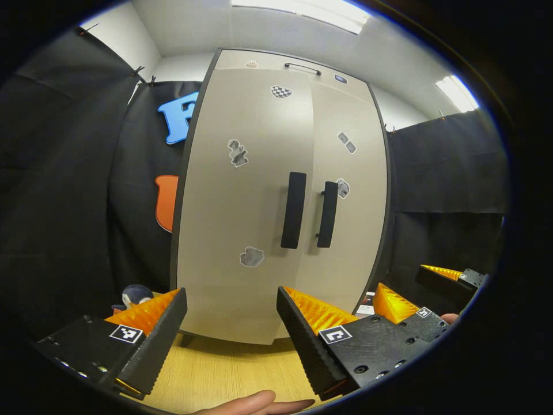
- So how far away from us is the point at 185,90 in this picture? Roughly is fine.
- about 73 centimeters
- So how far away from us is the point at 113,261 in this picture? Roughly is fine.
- about 66 centimeters
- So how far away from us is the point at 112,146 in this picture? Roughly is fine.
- about 55 centimeters
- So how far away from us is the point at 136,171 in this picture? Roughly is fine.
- about 68 centimeters
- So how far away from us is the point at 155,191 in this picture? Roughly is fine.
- about 75 centimeters
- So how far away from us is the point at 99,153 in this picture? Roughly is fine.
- about 48 centimeters
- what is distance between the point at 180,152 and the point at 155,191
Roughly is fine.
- about 25 centimeters
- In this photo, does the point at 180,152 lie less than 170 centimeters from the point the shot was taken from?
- yes
